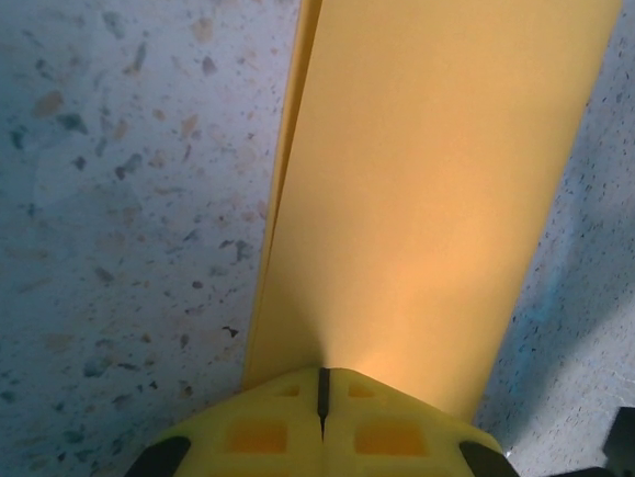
Seen from the camera, the sheet @ (x=439, y=170) lies at a depth of 3.8 inches.
Seen from the camera, point (x=480, y=124) lies at a depth of 4.0 inches.
Seen from the camera, point (x=349, y=423) lies at a depth of 2.7 inches.
Seen from the camera, point (x=570, y=314) lies at a depth of 7.2 inches.
